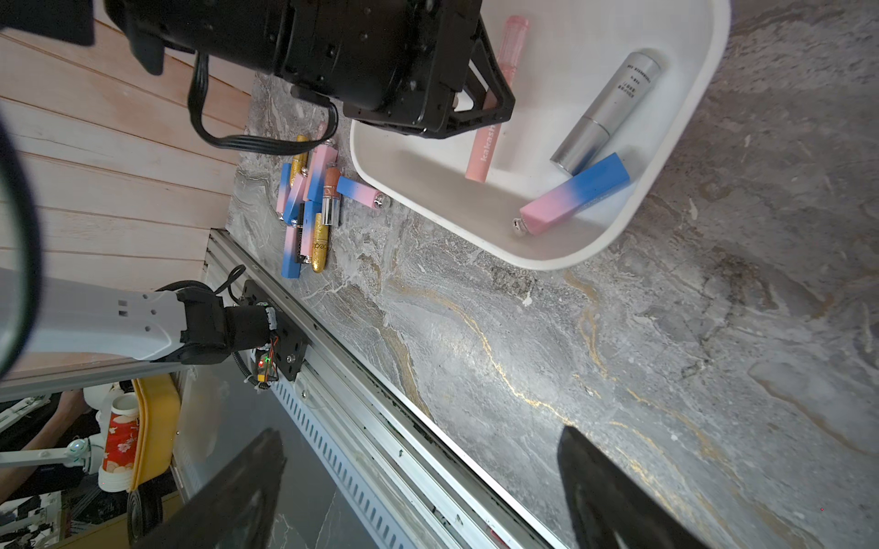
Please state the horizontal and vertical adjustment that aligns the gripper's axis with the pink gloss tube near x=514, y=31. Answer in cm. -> 5.9 cm right / 13.0 cm up
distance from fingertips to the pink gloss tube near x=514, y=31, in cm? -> 23.7 cm
